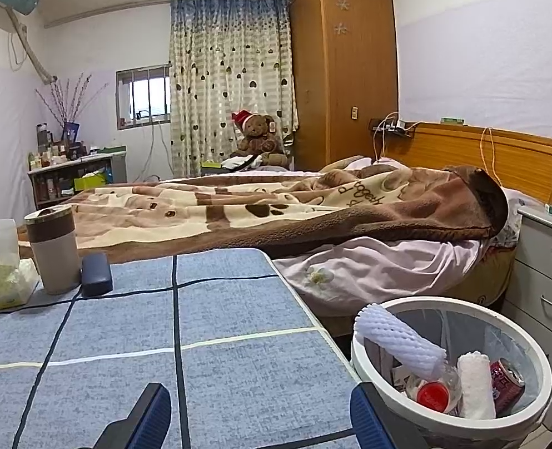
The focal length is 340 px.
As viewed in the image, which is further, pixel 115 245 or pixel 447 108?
pixel 447 108

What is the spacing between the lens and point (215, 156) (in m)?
2.778

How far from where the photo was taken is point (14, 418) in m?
0.207

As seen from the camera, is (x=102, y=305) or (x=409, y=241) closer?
(x=102, y=305)

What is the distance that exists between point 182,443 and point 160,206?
3.623ft

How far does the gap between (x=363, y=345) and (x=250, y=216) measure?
2.517 feet

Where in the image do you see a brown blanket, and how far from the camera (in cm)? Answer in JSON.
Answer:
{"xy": [293, 208], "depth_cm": 110.5}

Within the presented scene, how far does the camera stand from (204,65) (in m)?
2.563

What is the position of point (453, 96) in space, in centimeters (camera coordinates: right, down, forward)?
(97.7, -76.7, 164.9)

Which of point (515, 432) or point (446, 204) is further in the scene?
point (446, 204)

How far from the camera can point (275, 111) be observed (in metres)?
2.766

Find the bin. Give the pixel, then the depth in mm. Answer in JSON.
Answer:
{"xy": [451, 302], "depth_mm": 407}

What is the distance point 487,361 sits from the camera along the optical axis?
290 mm

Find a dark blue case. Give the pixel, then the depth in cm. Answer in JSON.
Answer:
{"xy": [97, 272], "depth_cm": 48.2}

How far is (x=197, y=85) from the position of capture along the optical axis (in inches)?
101.86

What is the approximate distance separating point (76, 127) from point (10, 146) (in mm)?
717

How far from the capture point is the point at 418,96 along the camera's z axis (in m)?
1.976

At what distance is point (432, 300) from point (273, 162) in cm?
237.0

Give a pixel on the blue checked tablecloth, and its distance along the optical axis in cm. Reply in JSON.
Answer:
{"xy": [100, 409], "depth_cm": 23.6}

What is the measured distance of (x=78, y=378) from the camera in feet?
0.894

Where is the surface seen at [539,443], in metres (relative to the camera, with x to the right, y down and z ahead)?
(0.764, 0.548, 0.594)

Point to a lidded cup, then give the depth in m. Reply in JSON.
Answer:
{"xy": [51, 253], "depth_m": 0.449}
